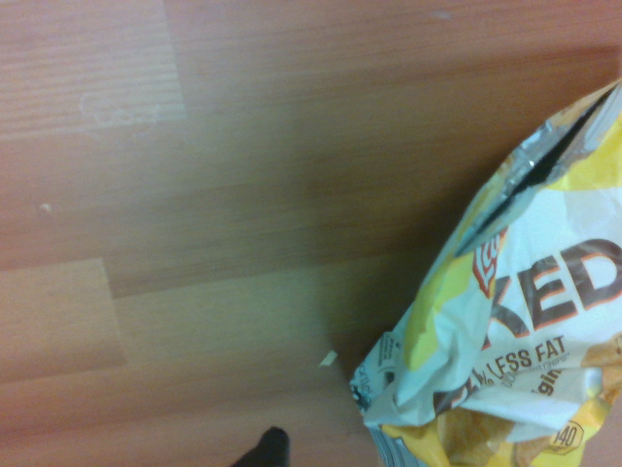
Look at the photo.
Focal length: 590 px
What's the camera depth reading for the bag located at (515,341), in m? 0.195 metres.
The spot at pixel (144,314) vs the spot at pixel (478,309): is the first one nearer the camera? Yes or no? No.
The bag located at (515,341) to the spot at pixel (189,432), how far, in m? 0.124 metres.
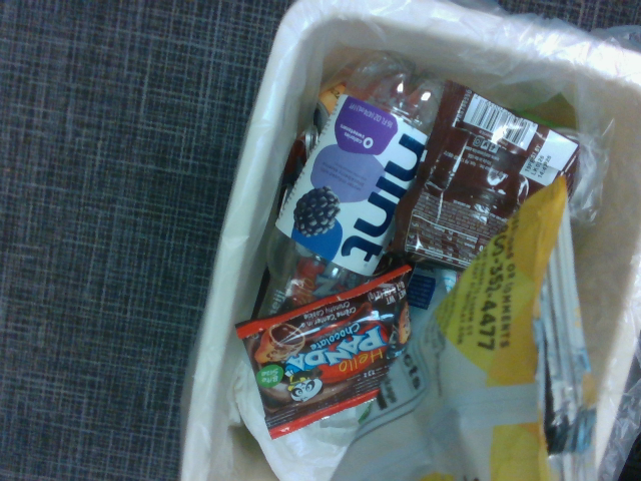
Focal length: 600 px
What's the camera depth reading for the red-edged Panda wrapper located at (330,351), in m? 0.363 metres.
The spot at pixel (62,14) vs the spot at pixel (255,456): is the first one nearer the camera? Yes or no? No.
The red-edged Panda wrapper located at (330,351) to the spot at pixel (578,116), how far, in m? 0.198 metres.
